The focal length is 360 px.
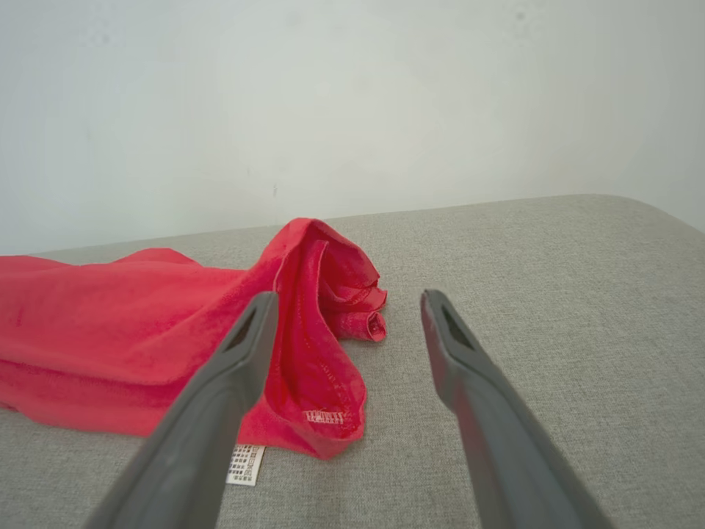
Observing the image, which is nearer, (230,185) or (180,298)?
(180,298)

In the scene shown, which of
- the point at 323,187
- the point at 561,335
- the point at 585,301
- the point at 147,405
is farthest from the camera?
the point at 323,187

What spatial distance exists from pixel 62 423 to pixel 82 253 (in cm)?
31.5

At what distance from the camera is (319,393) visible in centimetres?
19.3

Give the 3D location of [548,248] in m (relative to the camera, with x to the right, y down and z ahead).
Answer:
(0.180, -0.015, 0.324)

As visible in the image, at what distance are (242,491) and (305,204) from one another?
499 millimetres

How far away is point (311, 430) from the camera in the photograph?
0.579 feet

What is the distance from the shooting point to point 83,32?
1.712 feet

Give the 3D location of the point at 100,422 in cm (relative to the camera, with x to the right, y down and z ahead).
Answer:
(-14.8, 9.2, 20.5)

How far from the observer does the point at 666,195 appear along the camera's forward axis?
57.9cm

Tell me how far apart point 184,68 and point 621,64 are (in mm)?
620

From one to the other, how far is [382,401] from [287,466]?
0.061 metres

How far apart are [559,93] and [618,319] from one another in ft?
1.397

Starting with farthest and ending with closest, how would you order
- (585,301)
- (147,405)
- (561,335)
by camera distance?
(585,301)
(561,335)
(147,405)

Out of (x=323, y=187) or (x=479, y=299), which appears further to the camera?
(x=323, y=187)

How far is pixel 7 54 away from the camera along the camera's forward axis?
537 millimetres

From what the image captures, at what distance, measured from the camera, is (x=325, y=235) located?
0.193m

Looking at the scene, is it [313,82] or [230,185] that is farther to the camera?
[230,185]

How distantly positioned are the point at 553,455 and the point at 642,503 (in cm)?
14.2

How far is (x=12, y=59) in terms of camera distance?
21.28 inches

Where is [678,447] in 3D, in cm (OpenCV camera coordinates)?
(15.9, 8.9, 15.8)

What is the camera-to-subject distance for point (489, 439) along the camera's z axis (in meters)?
0.066

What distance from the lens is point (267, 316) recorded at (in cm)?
10.0
